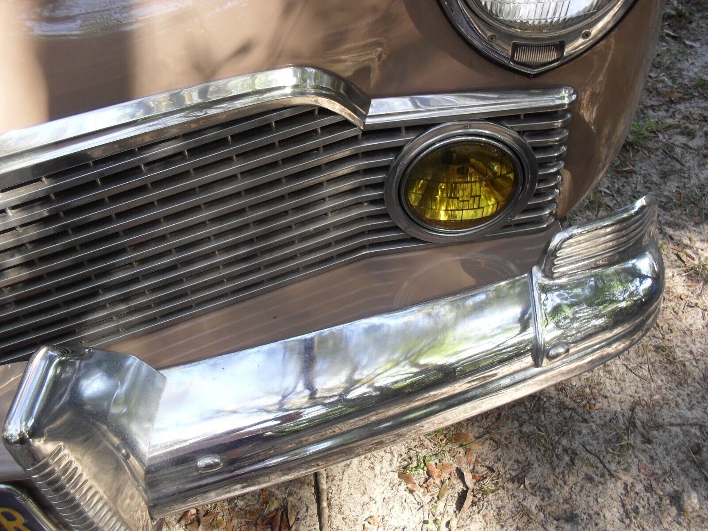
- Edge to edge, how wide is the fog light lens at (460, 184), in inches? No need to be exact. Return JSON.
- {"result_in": 5}
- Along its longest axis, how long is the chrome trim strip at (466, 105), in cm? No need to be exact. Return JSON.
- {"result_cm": 23}
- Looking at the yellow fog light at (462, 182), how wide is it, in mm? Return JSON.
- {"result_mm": 173}
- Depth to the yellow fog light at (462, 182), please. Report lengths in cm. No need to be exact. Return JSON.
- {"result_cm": 104}
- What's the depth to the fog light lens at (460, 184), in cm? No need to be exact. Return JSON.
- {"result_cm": 104}
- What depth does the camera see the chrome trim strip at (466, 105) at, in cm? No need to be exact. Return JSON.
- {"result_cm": 102}
